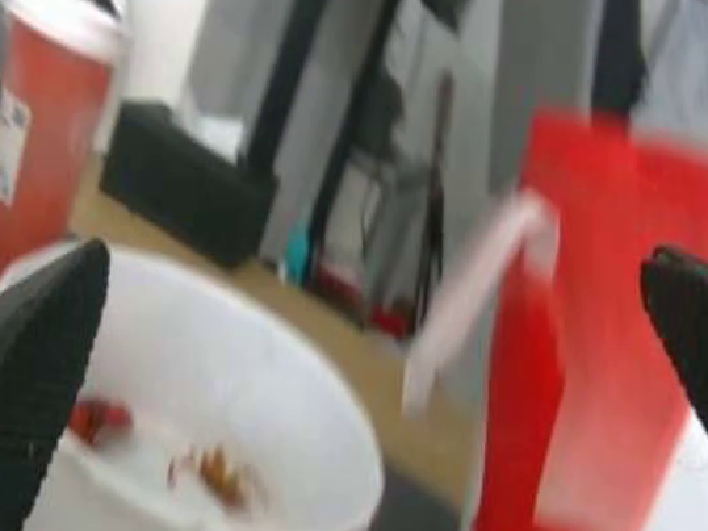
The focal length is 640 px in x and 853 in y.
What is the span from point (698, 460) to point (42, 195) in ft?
1.464

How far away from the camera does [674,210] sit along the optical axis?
282mm

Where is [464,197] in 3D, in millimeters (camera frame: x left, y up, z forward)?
(-547, 255, 3231)

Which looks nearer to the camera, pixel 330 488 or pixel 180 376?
pixel 330 488

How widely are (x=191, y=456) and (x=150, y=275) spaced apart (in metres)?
0.105

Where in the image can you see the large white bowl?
(216, 502)

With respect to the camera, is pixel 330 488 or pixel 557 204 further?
pixel 330 488

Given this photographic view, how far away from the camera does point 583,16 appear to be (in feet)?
5.009

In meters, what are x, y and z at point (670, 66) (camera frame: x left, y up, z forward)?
(-1.206, 0.572, 2.490)

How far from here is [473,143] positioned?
10.423ft

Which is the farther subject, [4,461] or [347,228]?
[347,228]

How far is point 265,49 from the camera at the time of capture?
1074 mm

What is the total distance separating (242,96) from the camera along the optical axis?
1.065 metres

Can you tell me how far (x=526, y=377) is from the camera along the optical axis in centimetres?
33.7

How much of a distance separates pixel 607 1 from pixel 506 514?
4.668ft

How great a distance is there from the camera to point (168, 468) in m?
0.445

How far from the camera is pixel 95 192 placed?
0.811m

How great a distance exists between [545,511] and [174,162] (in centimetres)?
62.3
